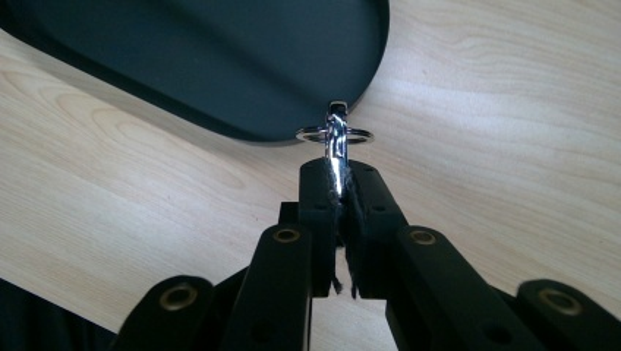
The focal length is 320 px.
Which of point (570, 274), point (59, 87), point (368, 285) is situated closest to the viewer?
point (368, 285)

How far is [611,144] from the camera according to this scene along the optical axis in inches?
8.32

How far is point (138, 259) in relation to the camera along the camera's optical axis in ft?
0.749

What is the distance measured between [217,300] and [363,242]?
0.121 ft

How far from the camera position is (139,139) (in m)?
0.230

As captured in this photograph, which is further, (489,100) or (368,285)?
(489,100)

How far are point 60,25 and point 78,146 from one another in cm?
9.0

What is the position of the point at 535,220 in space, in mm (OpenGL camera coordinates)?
(153, -30, -213)

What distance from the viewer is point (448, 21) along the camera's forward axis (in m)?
0.218

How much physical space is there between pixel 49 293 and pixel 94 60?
175mm

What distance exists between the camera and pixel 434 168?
0.217 metres

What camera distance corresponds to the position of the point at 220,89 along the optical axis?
224 millimetres

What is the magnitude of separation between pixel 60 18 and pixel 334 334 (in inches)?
11.90

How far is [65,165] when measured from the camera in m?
0.233

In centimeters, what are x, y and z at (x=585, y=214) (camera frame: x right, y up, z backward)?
(18.5, -2.5, -21.2)

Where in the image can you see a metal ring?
(336, 135)

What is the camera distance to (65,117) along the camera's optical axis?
0.765 ft

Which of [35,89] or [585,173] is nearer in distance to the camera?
[585,173]
